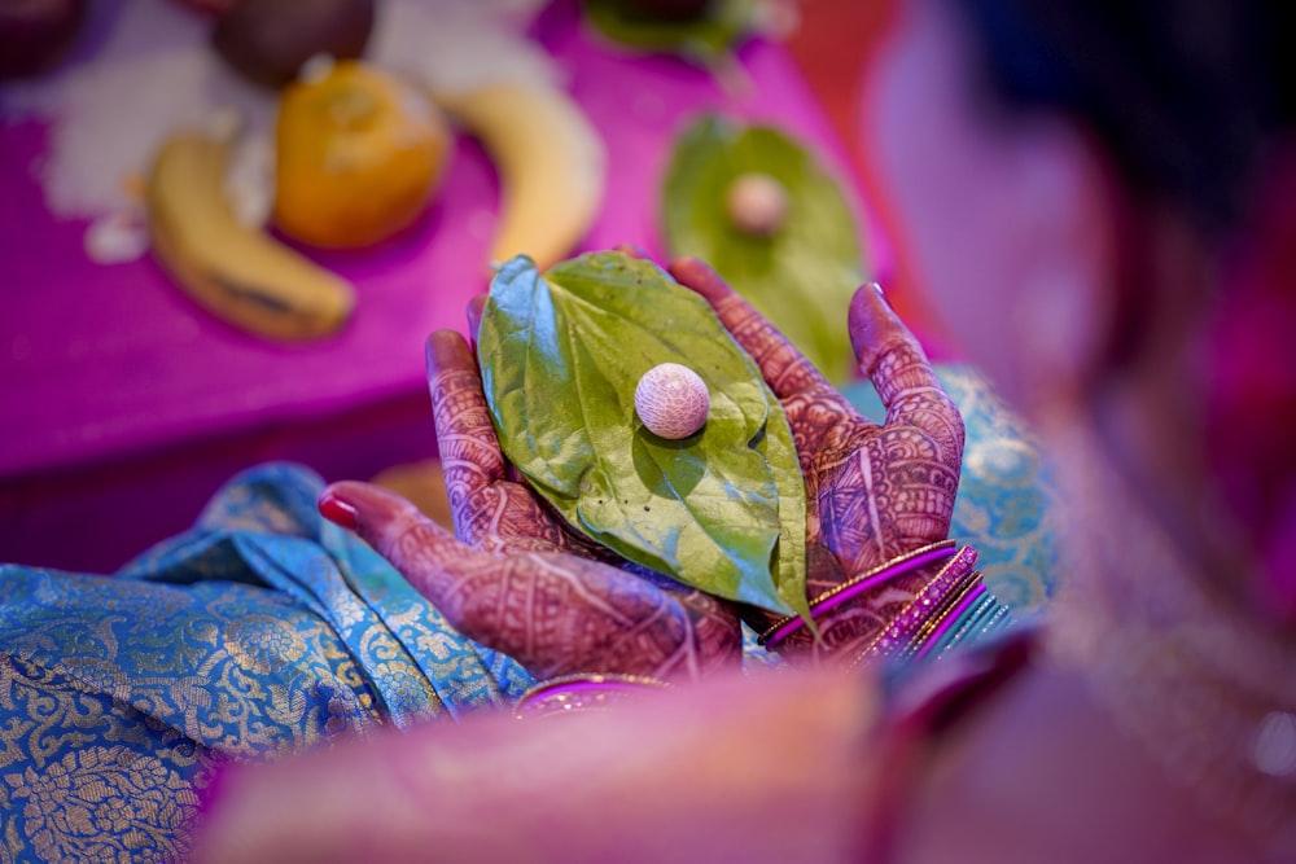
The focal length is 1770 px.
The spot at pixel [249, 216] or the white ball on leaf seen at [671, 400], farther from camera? That's the spot at pixel [249, 216].
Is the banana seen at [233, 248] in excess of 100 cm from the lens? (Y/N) N.
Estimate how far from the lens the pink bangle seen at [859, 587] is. Close to 52.5 cm.
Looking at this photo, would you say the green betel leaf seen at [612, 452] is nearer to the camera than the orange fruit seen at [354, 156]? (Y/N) Y.
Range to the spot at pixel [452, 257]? Looks like 84.9 cm.
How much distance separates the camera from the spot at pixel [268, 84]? It's 86.8 cm away.
